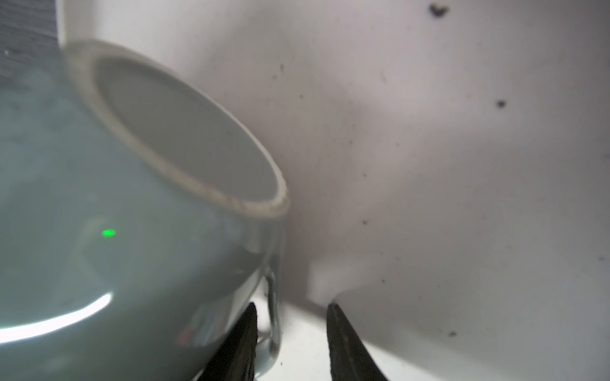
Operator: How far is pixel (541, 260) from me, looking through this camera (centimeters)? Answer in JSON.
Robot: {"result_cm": 6.6}
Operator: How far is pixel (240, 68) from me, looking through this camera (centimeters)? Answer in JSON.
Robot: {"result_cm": 7.7}
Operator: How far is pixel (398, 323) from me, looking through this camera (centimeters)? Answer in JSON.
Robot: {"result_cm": 8.7}
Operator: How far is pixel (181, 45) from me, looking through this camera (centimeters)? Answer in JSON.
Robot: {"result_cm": 8.1}
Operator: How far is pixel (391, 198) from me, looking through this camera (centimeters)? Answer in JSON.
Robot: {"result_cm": 7.5}
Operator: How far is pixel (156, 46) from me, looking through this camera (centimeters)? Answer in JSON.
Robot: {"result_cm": 8.4}
